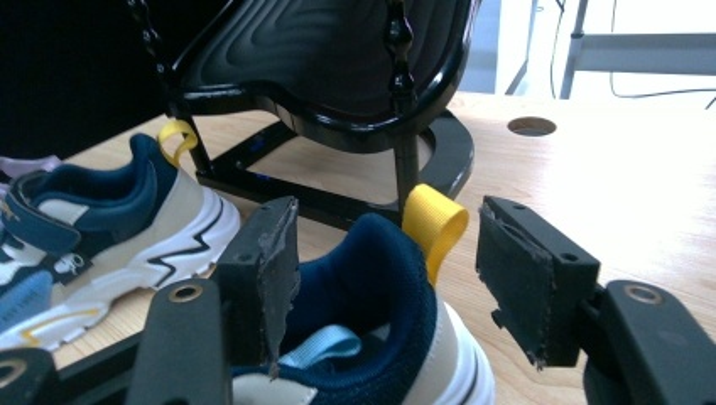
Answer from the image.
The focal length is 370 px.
Query: At what distance from the camera does the spot at (517, 139) appear (cm)?
Result: 38.4cm
Query: At what distance from the camera does the spot at (551, 117) appear (cm)?
Result: 41.5cm
Query: At what distance from the camera does the spot at (272, 238) appear (cm)?
Result: 8.2cm
Query: At what distance from the camera does the spot at (684, 68) appear (cm)?
Result: 131.7cm
